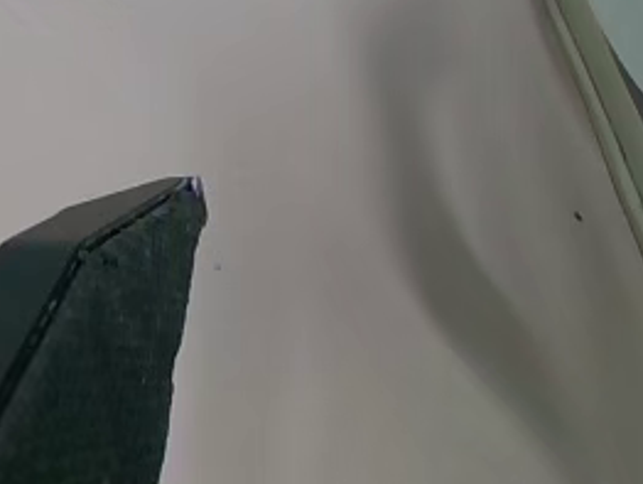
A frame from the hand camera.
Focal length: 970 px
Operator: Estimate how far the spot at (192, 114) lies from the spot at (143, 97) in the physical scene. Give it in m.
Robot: The straight-line distance between the spot at (143, 97) and the spot at (192, 114) is 0.013 metres.
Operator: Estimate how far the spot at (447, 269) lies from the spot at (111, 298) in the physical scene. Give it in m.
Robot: The straight-line distance between the spot at (111, 298) and the spot at (447, 269) is 0.167 metres.
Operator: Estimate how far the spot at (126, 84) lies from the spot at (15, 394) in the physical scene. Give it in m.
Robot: The straight-line distance between the spot at (15, 394) and the spot at (126, 84) is 0.194 metres.
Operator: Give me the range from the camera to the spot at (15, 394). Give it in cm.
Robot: The range from the camera to the spot at (15, 394) is 6.8 centimetres.
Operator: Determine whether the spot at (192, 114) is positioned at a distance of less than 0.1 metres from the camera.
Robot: No.
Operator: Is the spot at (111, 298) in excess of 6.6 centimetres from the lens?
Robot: Yes.
